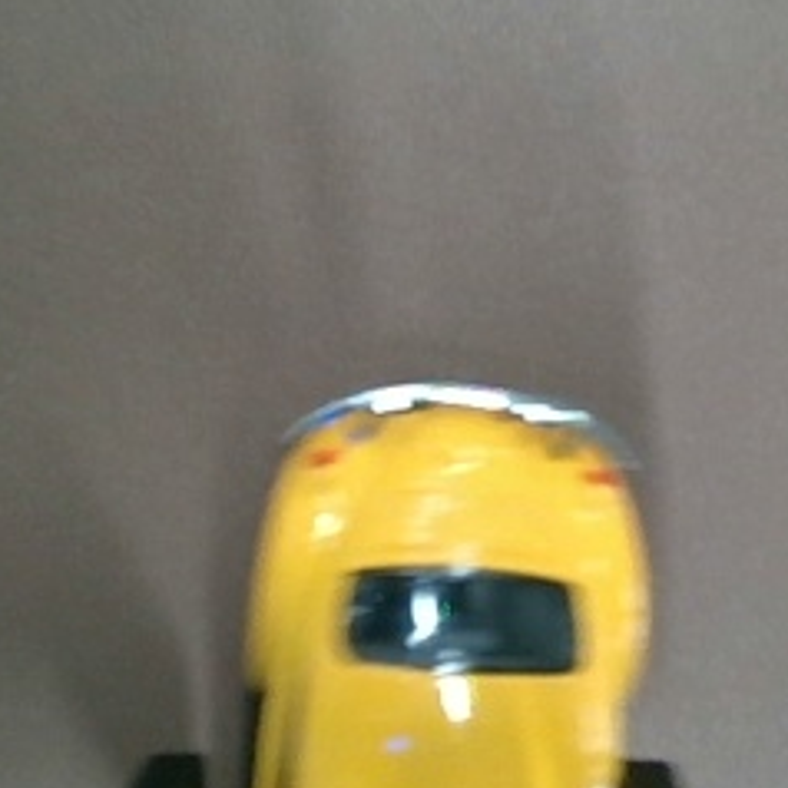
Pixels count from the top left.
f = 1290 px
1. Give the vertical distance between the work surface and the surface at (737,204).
0.0 cm.
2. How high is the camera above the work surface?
16.0 cm.
